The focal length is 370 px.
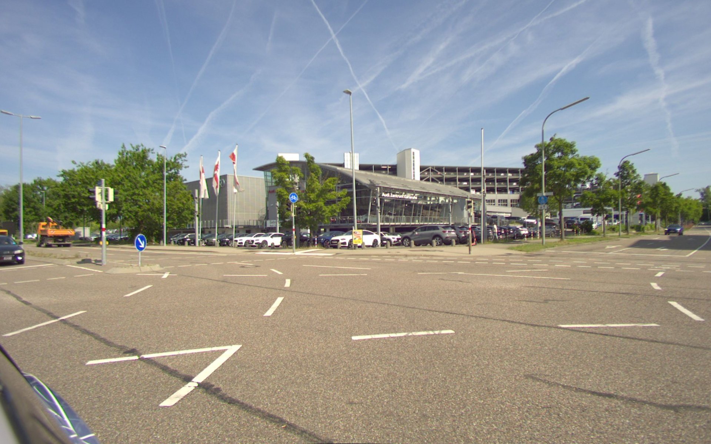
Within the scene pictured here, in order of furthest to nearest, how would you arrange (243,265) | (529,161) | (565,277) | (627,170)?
1. (627,170)
2. (529,161)
3. (243,265)
4. (565,277)

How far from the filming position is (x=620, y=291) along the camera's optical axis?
7.70m

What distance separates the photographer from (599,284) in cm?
859

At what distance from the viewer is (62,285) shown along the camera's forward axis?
10.3 metres

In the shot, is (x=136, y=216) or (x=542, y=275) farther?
(x=136, y=216)

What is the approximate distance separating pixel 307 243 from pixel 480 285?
2102cm

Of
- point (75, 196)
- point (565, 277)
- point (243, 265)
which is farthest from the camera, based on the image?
point (75, 196)

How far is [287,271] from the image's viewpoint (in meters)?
12.7

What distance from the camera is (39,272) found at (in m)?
14.4

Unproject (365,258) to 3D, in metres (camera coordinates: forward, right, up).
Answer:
(19.16, 0.78, -1.88)

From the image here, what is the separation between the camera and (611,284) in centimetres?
866

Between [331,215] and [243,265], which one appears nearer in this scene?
[243,265]

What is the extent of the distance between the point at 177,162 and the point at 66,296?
147 ft

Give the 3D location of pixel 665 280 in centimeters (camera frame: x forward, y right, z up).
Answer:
(945, 806, -149)

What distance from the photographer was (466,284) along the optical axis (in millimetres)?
9012

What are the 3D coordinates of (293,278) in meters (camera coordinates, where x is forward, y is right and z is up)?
(10.94, -1.66, -1.65)

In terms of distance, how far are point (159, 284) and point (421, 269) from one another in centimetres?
816

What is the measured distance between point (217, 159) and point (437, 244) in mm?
21225

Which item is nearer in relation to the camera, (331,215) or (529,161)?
(331,215)

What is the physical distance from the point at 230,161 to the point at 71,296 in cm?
2442

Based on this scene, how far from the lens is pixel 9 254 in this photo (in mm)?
17523

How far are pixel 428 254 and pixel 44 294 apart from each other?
16801 mm

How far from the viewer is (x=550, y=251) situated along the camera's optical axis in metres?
22.4
